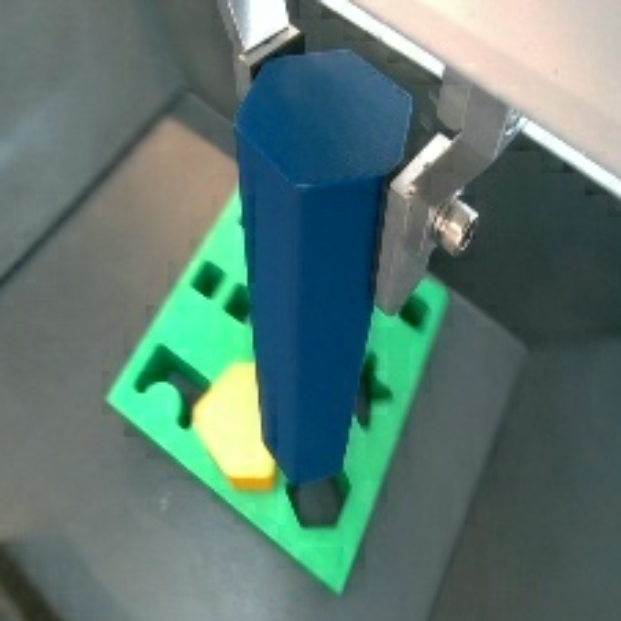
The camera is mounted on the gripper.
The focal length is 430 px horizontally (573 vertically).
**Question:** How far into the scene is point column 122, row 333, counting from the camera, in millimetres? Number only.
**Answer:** 448

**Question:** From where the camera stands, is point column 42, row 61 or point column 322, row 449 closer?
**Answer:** point column 322, row 449

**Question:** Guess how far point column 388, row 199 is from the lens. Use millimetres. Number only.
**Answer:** 114

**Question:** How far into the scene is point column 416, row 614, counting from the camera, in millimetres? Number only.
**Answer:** 363

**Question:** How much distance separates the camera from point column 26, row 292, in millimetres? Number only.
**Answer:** 461

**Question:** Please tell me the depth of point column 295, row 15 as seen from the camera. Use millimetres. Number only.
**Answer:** 436

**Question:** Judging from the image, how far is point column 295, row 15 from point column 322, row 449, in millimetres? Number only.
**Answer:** 367

